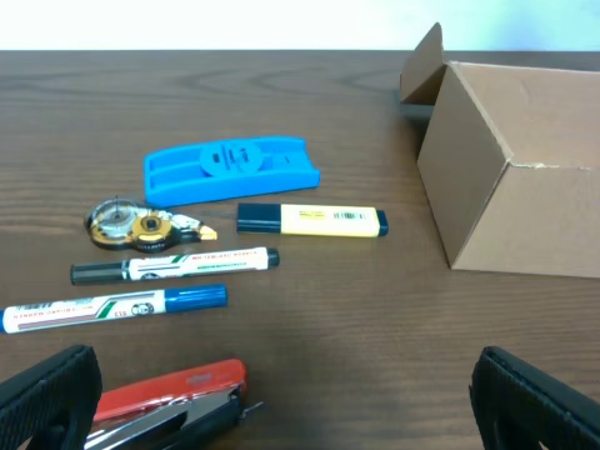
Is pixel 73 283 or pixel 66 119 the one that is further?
pixel 66 119

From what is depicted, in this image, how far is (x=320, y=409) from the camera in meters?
0.223

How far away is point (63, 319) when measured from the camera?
0.239 metres

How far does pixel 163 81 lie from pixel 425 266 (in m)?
0.375

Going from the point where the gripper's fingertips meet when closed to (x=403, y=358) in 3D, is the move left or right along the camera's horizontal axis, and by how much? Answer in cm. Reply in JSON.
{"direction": "right", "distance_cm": 6.8}

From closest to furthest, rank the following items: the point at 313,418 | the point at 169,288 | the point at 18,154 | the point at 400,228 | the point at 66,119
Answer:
the point at 313,418 → the point at 169,288 → the point at 400,228 → the point at 18,154 → the point at 66,119

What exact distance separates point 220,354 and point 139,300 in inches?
2.41

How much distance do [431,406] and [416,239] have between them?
0.132 metres

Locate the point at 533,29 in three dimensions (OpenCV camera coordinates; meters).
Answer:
(0.345, -0.290, 0.612)

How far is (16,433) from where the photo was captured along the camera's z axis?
66 mm

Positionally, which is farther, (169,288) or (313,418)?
(169,288)

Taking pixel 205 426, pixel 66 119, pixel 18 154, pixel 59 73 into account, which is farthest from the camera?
pixel 59 73

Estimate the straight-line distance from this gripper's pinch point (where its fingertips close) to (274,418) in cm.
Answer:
14.1

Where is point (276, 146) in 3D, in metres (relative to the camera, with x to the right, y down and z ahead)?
(-0.021, -0.070, 0.362)

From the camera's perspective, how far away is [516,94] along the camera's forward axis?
1.150ft

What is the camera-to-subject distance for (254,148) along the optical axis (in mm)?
350

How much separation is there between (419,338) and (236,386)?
0.394 feet

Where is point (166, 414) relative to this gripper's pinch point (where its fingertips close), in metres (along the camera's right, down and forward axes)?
(-0.061, 0.060, 0.103)

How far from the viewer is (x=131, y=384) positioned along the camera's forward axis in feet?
0.677

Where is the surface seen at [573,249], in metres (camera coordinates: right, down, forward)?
(0.186, 0.017, 0.282)

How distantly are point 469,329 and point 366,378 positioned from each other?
8.0 cm

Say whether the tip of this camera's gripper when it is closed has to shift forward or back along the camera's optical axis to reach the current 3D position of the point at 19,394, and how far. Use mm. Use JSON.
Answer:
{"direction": "back", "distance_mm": 28}

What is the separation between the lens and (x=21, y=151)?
367 mm

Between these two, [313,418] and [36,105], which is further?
[36,105]

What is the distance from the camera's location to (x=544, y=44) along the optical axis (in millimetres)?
631

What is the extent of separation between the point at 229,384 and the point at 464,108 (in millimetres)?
241

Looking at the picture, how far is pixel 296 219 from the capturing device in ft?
1.010
